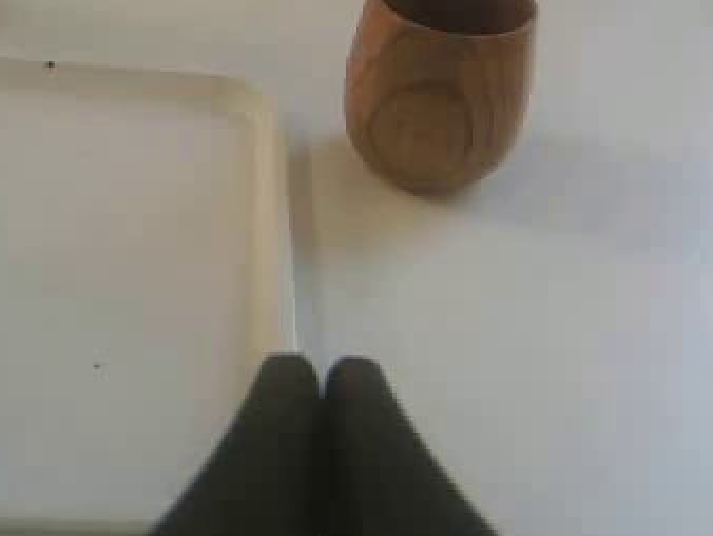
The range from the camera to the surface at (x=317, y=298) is 14.8 in.
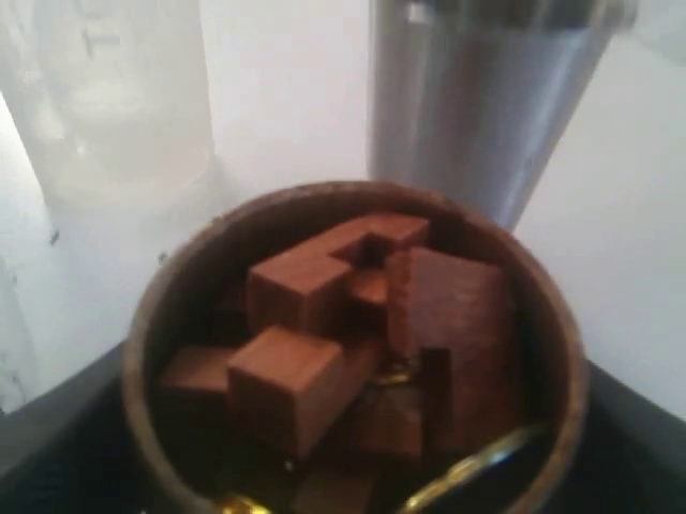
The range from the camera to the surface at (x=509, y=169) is 6.8 in.
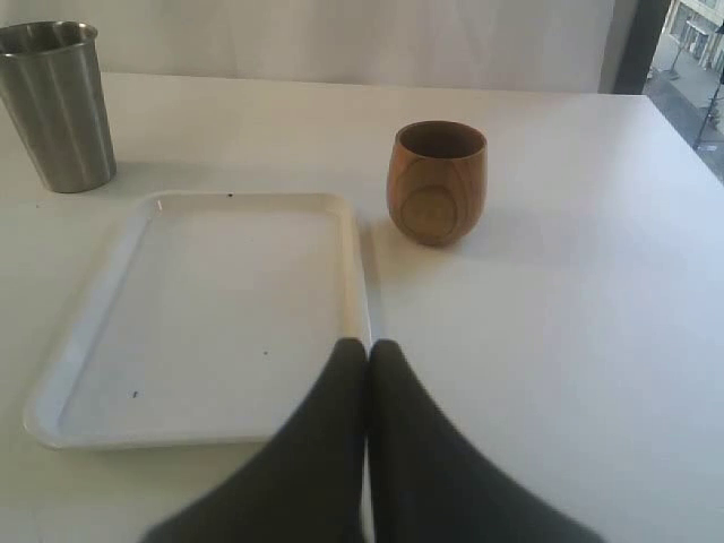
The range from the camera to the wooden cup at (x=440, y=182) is 16.2 in.
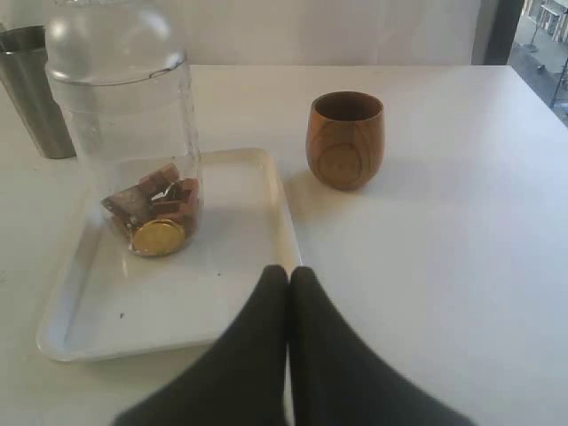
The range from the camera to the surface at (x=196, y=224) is 15.0 in.
